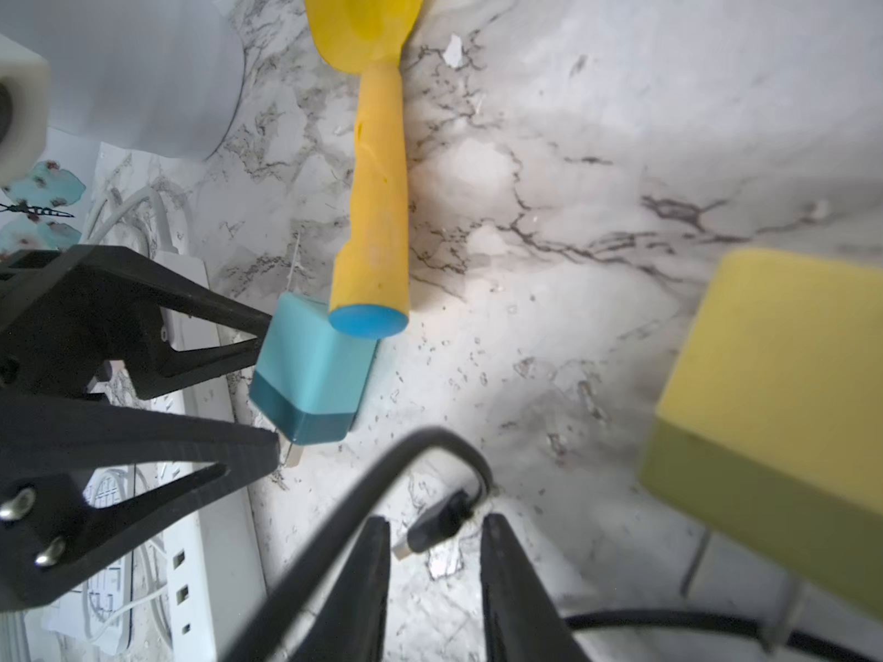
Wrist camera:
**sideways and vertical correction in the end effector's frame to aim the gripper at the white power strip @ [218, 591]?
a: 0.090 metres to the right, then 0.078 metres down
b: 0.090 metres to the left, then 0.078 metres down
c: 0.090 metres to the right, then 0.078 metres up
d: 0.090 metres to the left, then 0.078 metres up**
b

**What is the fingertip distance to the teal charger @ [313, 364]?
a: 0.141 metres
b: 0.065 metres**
b

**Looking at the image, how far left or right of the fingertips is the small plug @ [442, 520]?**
0.005 metres to the right.

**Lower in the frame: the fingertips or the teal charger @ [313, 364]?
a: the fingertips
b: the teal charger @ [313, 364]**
a

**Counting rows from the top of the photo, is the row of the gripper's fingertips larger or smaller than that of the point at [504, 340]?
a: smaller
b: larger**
b

